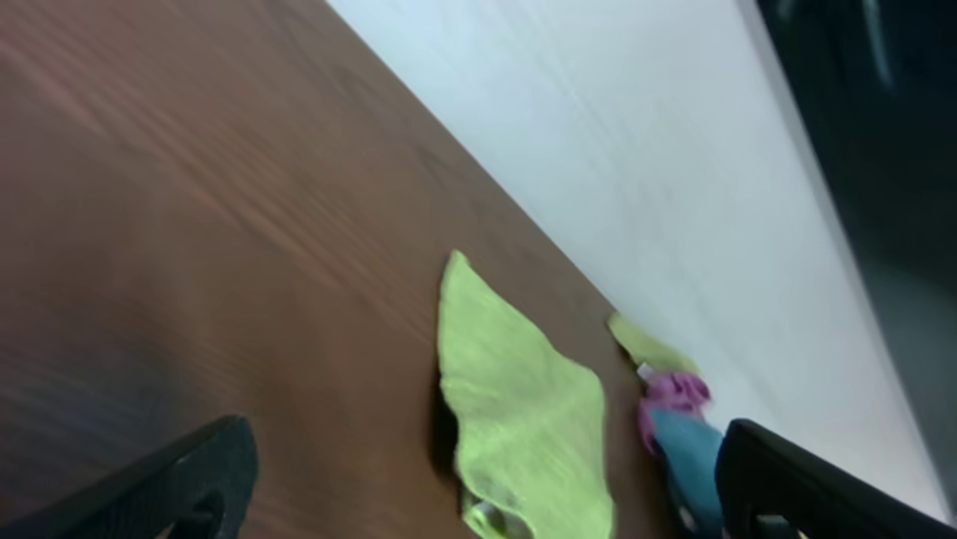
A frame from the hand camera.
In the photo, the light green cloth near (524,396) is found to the right of the gripper.
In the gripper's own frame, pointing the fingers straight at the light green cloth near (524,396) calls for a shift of 4.0 centimeters right and 23.3 centimeters down.
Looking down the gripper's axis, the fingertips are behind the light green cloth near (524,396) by 28.7 centimeters.
